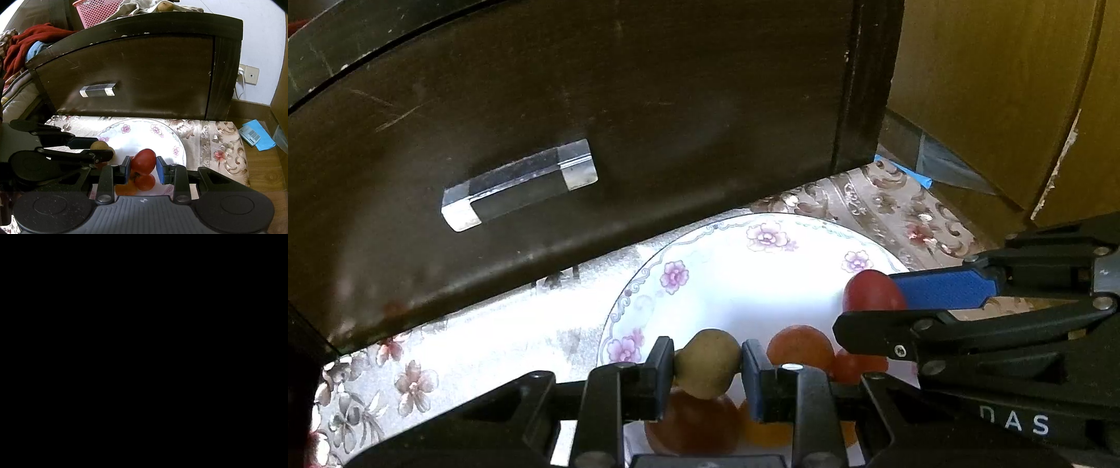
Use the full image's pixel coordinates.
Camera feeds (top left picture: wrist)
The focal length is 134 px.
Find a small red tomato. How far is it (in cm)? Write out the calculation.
Pixel: (144, 182)
Edge pixels: (134, 184), (155, 181)
Size in pixels = √((155 − 134)² + (184 − 181)²) = 21 px
True size ≈ 2.9 cm
Distance from the camera = focal length × true size / size in pixels = 134 × 2.9 / 21 = 18.5 cm
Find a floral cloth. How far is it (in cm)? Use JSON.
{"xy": [215, 144], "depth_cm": 22.2}
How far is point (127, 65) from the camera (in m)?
0.223
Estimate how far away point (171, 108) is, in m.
0.265
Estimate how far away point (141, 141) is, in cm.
25.0
